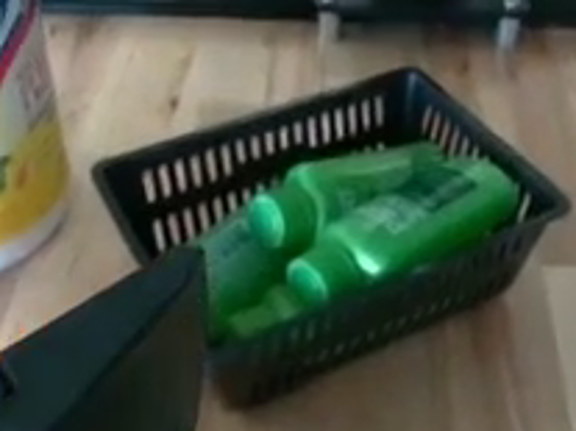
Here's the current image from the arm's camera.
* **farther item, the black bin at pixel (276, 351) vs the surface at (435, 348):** The surface at (435, 348).
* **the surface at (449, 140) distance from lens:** 39 centimetres.
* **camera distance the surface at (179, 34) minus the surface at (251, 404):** 20 centimetres.
